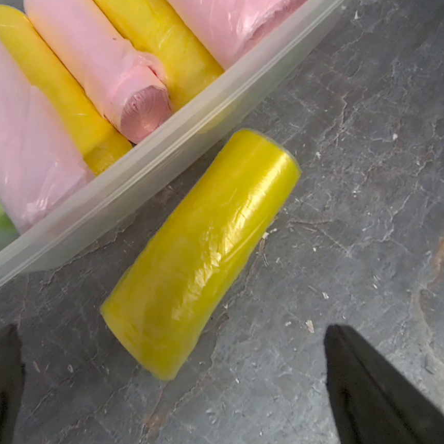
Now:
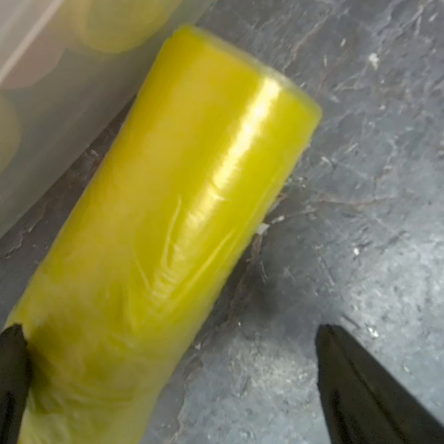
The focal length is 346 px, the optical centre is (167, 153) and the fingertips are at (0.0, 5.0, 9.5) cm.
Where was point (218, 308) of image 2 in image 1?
[239, 281]
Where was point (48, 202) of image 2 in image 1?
[138, 213]
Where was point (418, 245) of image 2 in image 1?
[345, 246]
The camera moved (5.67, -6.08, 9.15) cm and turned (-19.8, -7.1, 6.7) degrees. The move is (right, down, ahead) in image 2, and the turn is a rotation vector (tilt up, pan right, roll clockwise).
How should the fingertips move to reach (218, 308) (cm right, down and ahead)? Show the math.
In image 1: (239, 281)
Lens distortion: small
With the camera's turn undone = (239, 281) rotated by (19.8, 7.1, -6.7) degrees = (287, 147)
Disparity in y = 147 - 308 = -161 px
Pixels from centre = 147 - 153 = -6 px
Depth = (focal length * move down - pixels from centre * move ahead) / disparity = (346 * (-6.08) - (-6) * 9.15) / (-161) = (-2103.68 - (-54.9)) / (-161) = -2048.78 / (-161) = 12.7 cm
Right of the camera ~ 1.9 cm
Down from the camera ~ 5.3 cm
From the fingertips = (right, down, depth) - fingertips = (1.9, 5.3, 12.7) - (0.0, 5.0, 9.5) = (1.9, 0.3, 3.2) cm
Is that point where the fingertips would close? no
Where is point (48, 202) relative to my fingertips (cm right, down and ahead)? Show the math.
In image 1: (138, 213)
Lens distortion: small
With the camera's turn undone = (138, 213) rotated by (19.8, 7.1, -6.7) degrees = (181, 93)
Disparity in x = 181 - 48 = 133 px
Pixels from centre = 181 - 167 = 14 px
Depth = (focal length * move right - pixels from centre * move ahead) / disparity = (346 * 5.67 - 14 * 9.15) / 133 = (1961.82 - 128.1) / 133 = 1833.72 / 133 = 13.8 cm
Right of the camera ~ -4.7 cm
Down from the camera ~ 1.8 cm
From the fingertips = (right, down, depth) - fingertips = (-4.7, 1.8, 13.8) - (0.0, 5.0, 9.5) = (-4.7, -3.2, 4.3) cm
Is that point where the fingertips would close? no
